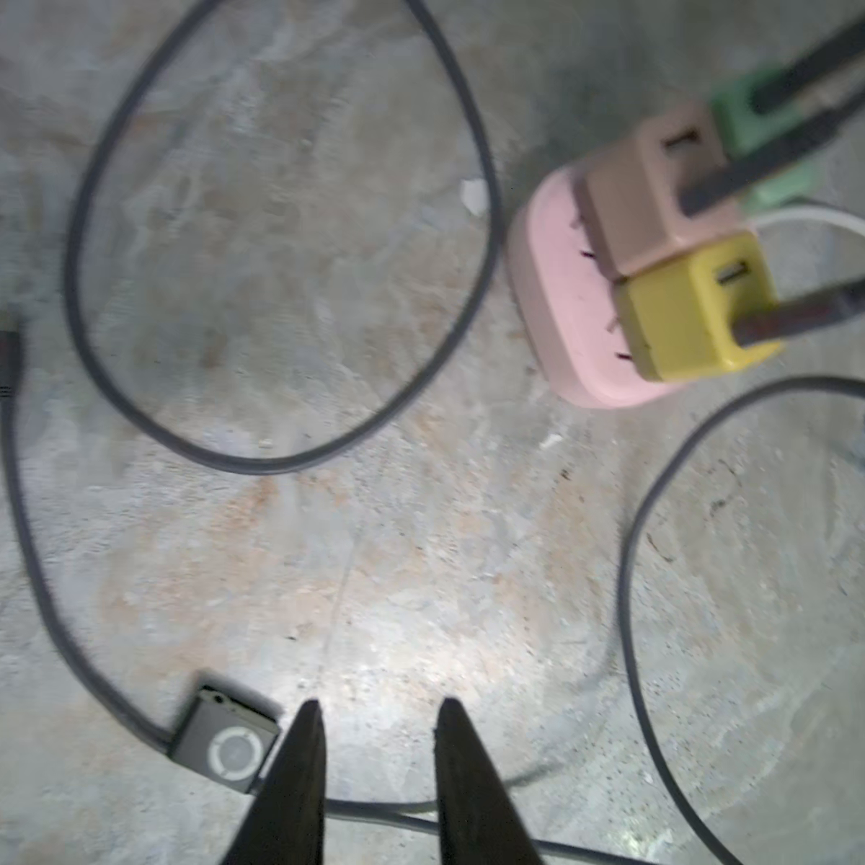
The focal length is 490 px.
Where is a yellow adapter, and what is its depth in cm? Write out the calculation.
Position in the image: (683, 301)
Opposite edges: (681, 256), (720, 374)
Apparent size = sqrt((720 - 681)**2 + (374 - 256)**2) = 124 px
True size ~ 3.9 cm
Distance from the camera = focal length * true size / apparent size = 490 * 3.9 / 124 = 15.4 cm
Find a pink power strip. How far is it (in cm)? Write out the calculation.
Position in the image: (563, 290)
Opposite edges: (532, 197), (622, 407)
Apparent size = sqrt((622 - 532)**2 + (407 - 197)**2) = 228 px
True size ~ 9.0 cm
Distance from the camera = focal length * true size / apparent size = 490 * 9.0 / 228 = 19.3 cm
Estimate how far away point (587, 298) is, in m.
0.198
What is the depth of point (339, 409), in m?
0.220
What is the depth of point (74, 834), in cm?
21.3
